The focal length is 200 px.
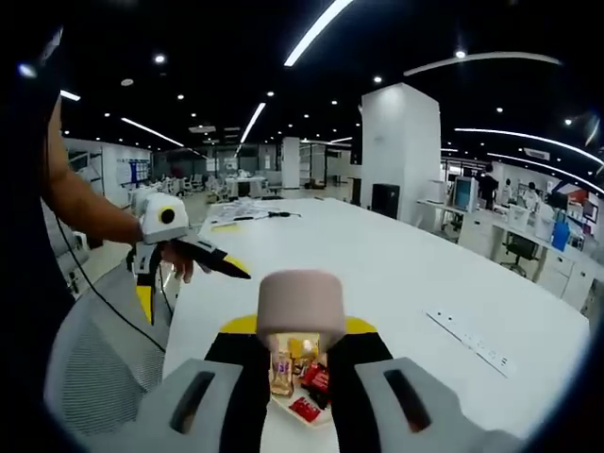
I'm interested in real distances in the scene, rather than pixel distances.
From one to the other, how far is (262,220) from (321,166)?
220.63 inches

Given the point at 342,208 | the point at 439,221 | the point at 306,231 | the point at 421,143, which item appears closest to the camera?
the point at 306,231

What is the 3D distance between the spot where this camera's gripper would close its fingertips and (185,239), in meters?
0.249

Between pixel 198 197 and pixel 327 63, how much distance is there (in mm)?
5785

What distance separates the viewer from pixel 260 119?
17.297ft

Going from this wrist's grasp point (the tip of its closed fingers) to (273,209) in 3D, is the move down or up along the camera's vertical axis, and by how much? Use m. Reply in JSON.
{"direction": "up", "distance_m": 0.203}

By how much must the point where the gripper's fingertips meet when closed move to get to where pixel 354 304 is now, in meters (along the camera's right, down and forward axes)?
(0.124, 0.130, 0.328)

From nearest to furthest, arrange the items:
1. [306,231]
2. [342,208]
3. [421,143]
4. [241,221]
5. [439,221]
[306,231]
[241,221]
[342,208]
[421,143]
[439,221]

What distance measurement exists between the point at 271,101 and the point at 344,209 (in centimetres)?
389.4

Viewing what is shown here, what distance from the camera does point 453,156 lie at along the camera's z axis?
5093mm

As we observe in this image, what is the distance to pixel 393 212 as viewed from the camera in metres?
2.715

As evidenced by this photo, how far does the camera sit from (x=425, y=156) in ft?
8.454

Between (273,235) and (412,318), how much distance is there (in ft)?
2.278

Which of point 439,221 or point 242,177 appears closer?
point 439,221

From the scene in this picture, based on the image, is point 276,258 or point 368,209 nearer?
point 276,258

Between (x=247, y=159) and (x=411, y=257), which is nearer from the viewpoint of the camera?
(x=411, y=257)

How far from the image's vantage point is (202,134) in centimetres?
594.8

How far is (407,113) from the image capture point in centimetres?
226.5

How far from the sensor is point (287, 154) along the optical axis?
6.327 metres

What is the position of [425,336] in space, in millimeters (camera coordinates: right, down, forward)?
(269, 231, 321)

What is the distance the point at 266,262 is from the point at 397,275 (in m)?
0.437

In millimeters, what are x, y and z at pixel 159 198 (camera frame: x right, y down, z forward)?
(-205, -45, 240)

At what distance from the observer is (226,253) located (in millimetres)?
297

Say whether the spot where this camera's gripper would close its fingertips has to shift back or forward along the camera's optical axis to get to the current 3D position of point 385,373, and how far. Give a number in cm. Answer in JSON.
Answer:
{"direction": "back", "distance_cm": 7.9}

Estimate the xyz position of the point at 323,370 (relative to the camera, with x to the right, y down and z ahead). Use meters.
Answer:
(0.036, 0.214, 0.246)

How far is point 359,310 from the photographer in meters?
0.431

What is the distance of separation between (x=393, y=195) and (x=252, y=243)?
243.1 cm
